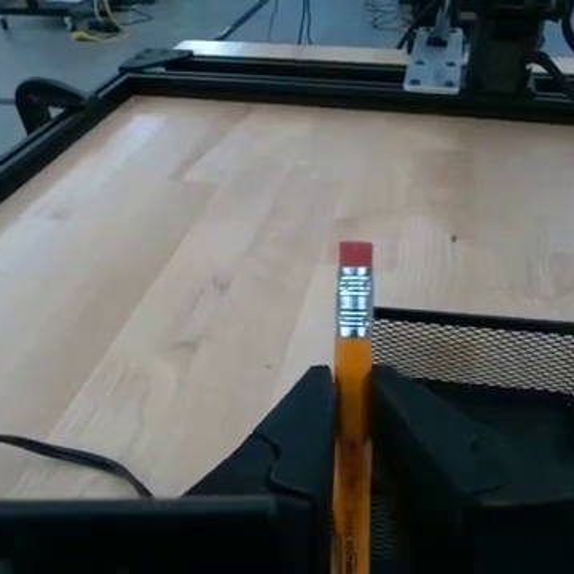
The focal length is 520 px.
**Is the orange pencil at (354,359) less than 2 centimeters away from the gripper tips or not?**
yep

